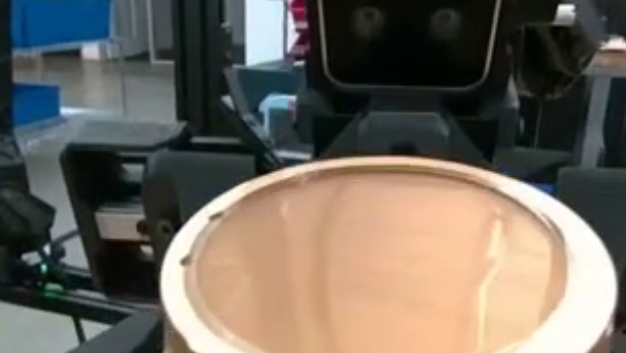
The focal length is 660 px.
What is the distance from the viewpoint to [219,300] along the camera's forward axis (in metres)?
0.089

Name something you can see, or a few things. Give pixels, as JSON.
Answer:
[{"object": "lid", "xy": [388, 298]}]

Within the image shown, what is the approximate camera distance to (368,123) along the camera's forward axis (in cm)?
17.1

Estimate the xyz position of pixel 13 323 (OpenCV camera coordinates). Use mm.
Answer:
(-1097, 538, 2359)

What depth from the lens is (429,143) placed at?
0.546ft

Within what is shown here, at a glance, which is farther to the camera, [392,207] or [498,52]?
[498,52]

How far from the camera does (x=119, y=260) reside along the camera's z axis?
0.635ft

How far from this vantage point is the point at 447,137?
16.7cm

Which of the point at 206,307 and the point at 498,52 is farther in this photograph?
the point at 498,52

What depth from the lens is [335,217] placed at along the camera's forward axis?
0.104 meters

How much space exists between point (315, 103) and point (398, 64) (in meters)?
0.025

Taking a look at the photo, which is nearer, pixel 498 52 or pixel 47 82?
pixel 498 52

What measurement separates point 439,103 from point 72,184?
101 millimetres

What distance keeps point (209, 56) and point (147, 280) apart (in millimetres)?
376

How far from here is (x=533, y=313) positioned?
0.280 ft

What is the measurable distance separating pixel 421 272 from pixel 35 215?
0.664 meters

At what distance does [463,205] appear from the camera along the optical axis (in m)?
0.101

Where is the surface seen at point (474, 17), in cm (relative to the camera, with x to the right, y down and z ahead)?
(3.9, -3.8, 16.2)
